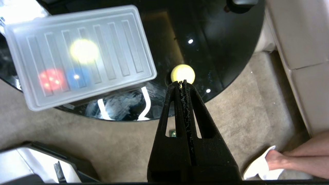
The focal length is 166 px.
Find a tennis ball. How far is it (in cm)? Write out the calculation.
Position in the image: (84, 50)
Endpoints: (70, 51), (98, 51)
Size in the image = 98 − 70 = 28 px
Real size ≈ 6.0 cm
Depth = focal length × real size / size in the image = 166 × 6.0 / 28 = 35.6 cm
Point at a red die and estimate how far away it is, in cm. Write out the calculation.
Position in the image: (51, 78)
Endpoints: (49, 69), (54, 90)
Size in the image = √((54 − 49)² + (90 − 69)²) = 22 px
Real size ≈ 4.5 cm
Depth = focal length × real size / size in the image = 166 × 4.5 / 22 = 34.0 cm
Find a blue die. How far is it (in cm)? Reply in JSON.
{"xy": [78, 77], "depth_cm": 35.8}
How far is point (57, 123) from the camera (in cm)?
74.1
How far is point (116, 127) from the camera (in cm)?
80.9
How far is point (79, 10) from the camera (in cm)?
41.7
